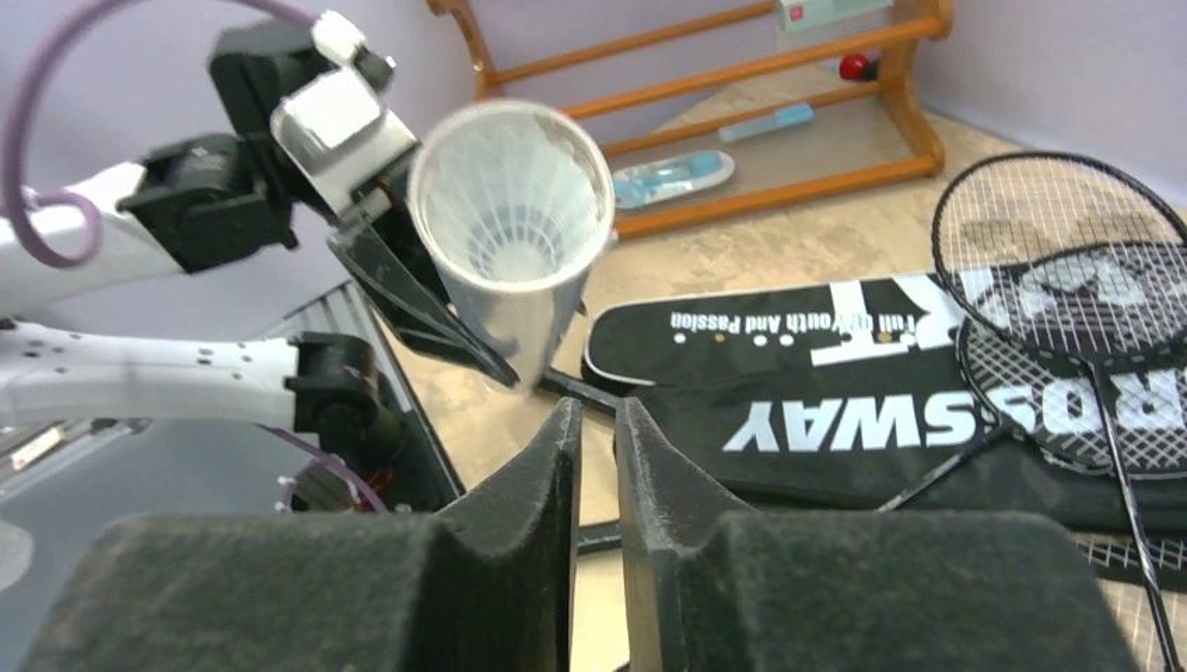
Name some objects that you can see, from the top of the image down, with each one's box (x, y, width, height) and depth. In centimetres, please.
- wooden rack: [426, 0, 527, 237]; 67.8 cm
- red ball: [838, 53, 33, 28]; 77.4 cm
- badminton racket: [932, 153, 255, 518]; 54.7 cm

